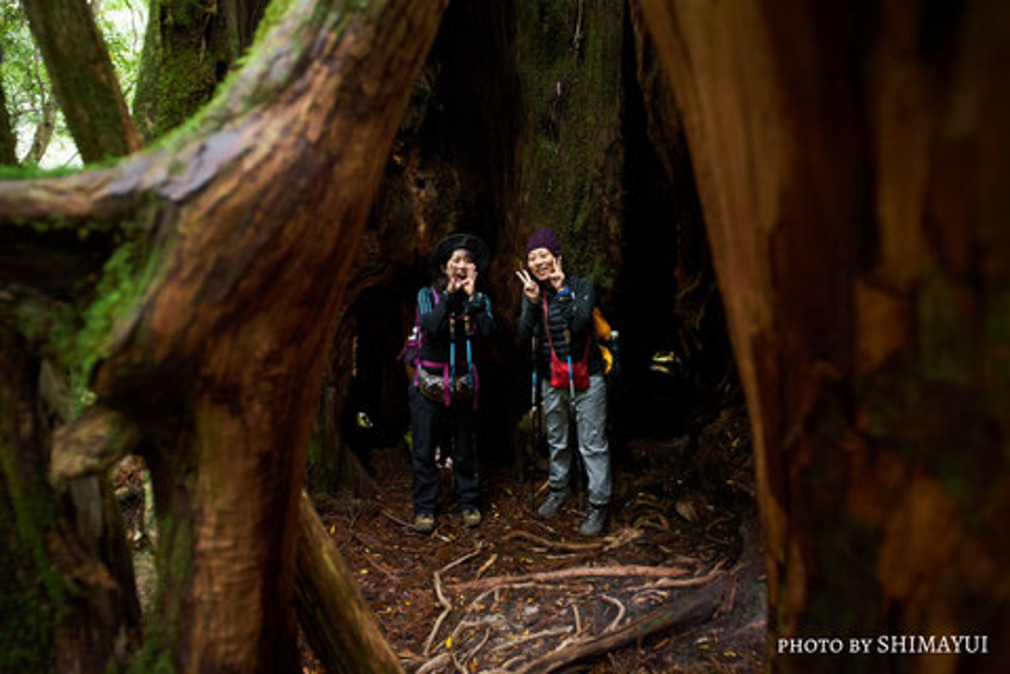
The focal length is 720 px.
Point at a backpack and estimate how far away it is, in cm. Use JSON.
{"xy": [415, 331], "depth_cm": 382.3}
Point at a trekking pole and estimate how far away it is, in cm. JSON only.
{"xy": [573, 415], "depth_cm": 393.7}
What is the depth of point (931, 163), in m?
1.03
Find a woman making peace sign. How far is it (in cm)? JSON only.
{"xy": [567, 373], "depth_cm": 359.2}
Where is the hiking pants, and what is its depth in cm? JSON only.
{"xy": [586, 437], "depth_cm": 363.5}
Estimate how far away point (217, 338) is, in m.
1.40
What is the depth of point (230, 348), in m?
1.42
